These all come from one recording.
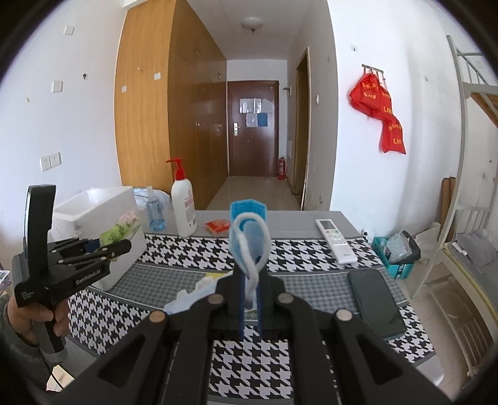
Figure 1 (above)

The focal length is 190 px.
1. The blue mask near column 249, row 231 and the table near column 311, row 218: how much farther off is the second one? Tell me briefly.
By about 46.8 cm.
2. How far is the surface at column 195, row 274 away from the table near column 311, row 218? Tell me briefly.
About 37.9 cm.
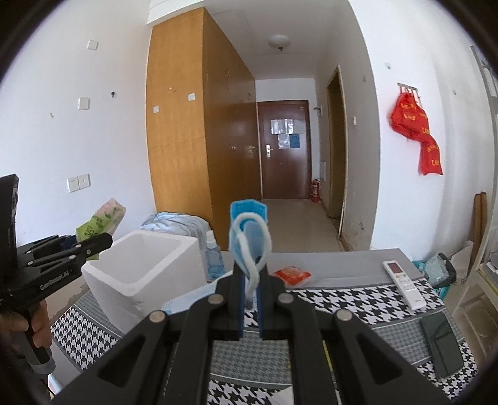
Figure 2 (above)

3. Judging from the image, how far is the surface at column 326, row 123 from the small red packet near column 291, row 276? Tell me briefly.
Looks like 287.7 cm.
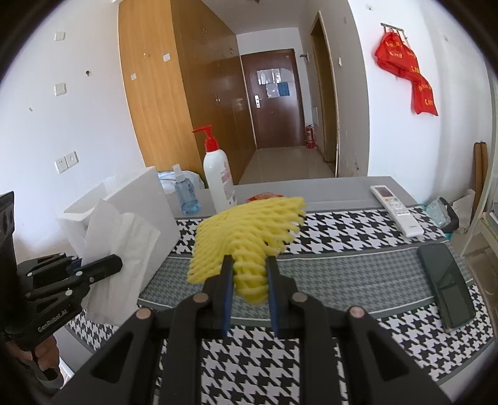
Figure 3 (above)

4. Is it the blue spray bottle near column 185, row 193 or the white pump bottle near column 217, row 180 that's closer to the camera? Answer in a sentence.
The nearer one is the white pump bottle.
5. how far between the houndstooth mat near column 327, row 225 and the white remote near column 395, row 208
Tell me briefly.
Roughly 15.7 cm.
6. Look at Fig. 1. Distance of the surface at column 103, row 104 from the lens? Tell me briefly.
Roughly 105.7 cm.
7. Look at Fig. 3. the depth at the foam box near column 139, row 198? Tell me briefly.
Approximately 27.3 cm.
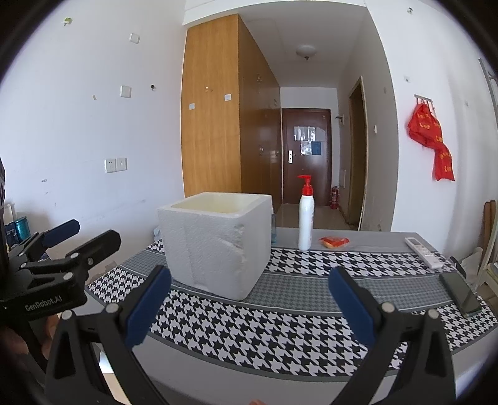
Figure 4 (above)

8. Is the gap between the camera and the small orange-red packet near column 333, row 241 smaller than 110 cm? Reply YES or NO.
YES
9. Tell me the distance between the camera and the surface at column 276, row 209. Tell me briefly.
Maybe 341.1 cm.
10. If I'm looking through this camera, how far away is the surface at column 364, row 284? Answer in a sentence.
It's about 32.7 cm away.
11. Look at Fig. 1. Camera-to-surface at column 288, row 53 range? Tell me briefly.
Approximately 256.0 cm.
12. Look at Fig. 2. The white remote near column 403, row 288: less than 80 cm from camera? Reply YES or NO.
YES
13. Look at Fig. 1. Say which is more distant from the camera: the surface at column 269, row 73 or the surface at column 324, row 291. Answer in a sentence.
The surface at column 269, row 73 is the farther one.
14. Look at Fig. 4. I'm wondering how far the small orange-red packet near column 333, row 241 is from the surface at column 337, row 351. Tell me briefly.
Just about 33.7 cm.
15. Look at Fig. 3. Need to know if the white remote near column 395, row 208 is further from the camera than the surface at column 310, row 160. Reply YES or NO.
NO
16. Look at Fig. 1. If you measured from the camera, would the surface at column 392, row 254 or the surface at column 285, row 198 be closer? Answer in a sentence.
Pretty sure it's the surface at column 392, row 254.
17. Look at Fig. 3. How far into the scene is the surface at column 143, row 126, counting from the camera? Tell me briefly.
134.6 cm from the camera.
